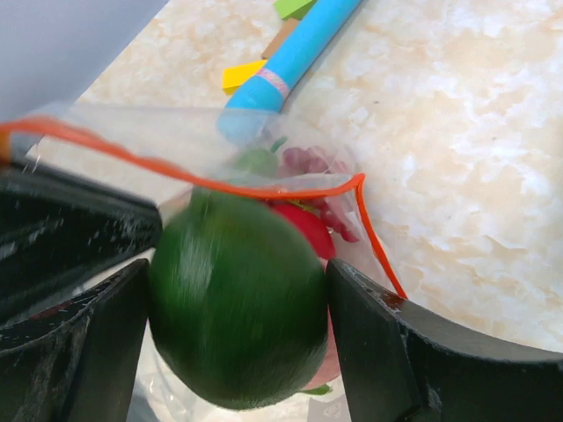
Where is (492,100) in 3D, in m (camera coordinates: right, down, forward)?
(0.169, -0.089, 0.321)

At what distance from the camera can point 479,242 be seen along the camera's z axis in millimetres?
295

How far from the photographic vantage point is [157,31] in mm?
461

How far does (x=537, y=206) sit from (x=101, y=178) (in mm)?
414

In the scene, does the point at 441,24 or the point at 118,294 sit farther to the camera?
the point at 441,24

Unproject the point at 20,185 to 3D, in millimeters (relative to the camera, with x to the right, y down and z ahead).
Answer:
(-77, -7, 106)

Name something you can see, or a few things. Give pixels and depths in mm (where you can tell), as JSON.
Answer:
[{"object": "orange-red zipper", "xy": [140, 163]}, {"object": "green pepper", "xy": [237, 299], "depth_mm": 116}]

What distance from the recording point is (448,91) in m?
0.33

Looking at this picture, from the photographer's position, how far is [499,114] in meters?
0.32

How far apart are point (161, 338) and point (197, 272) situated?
27 millimetres

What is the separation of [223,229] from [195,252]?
0.038 ft

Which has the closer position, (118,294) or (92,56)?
(118,294)

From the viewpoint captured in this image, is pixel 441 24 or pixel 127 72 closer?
pixel 441 24

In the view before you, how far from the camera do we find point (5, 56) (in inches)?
17.23

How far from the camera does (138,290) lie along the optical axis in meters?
0.12

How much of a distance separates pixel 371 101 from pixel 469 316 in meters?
0.20

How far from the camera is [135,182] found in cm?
40.4

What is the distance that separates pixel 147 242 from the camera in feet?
0.45
